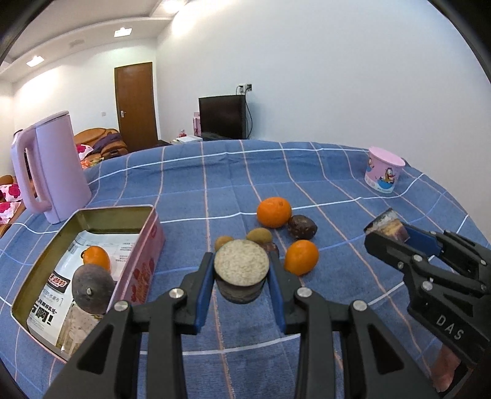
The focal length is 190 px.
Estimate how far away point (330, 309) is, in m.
0.069
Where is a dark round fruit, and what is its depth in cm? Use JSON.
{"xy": [302, 227], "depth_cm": 22.1}
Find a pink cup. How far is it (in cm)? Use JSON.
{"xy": [384, 168], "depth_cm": 32.0}
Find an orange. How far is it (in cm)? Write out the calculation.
Location: (275, 209)
Edge pixels: (257, 212), (291, 212)
Size in the image = 291 − 257 = 34 px
Actual size ≈ 4.6 cm
Depth = focal length × actual size ÷ size in the image = 190 × 4.6 ÷ 34 = 25.7 cm
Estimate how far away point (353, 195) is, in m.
0.325
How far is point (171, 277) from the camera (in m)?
0.180
